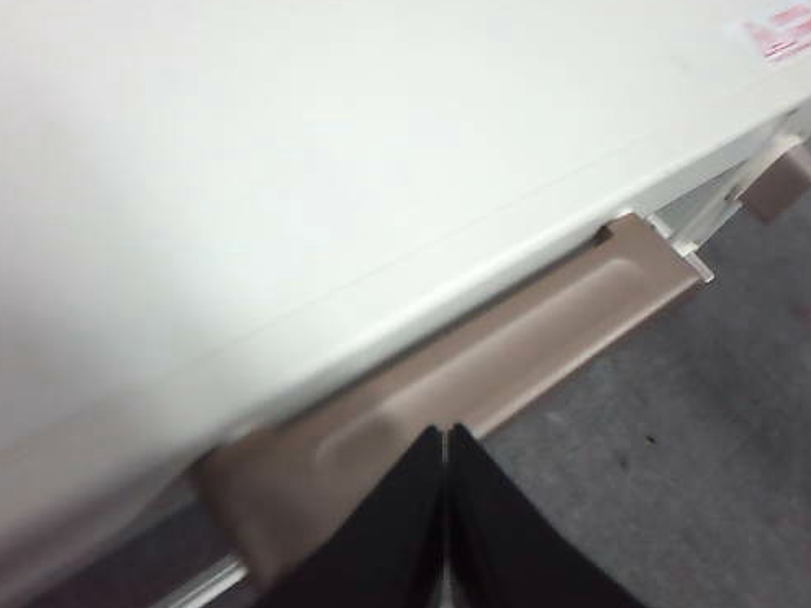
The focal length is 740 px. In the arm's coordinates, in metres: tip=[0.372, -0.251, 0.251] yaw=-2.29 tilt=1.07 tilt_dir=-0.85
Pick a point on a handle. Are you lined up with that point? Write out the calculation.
Handle: pixel (484, 362)
Spot straight below the gripper: (430, 486)
Offset right in the picture ≈ 0.014 m
Offset up in the picture ≈ 0.035 m
Picture right, in the arm's axes = (cos(yaw), sin(yaw)) = (cos(-2.29), sin(-2.29)) = (-0.659, -0.752)
Picture up, in the arm's axes = (-sin(yaw), cos(yaw)) = (0.752, -0.659)
Move = offset right × picture right + offset up × picture up = 0.014 × (-0.659, -0.752) + 0.035 × (0.752, -0.659) = (0.017, -0.034) m
New position = tip + move = (0.372, -0.251) + (0.017, -0.034) = (0.389, -0.285) m
Length of the move = √(0.017² + (-0.034)²) = 0.038 m
Lined up (within 0.02 m)? 0.038 ≥ 0.02, so no
